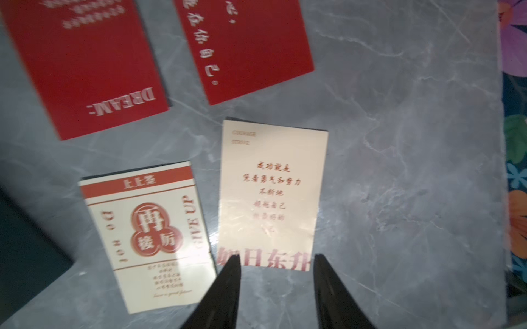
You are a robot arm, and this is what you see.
Is the red DREAM postcard @ (x=85, y=65) on the left or right of the gripper as seen in the photo?
(a) right (b) left
(b)
How far must the jaws travel forward to reach the level of the red DREAM postcard @ (x=85, y=65)?
(a) 10.7 centimeters (b) 24.5 centimeters (c) 37.0 centimeters (d) 16.2 centimeters
(a)
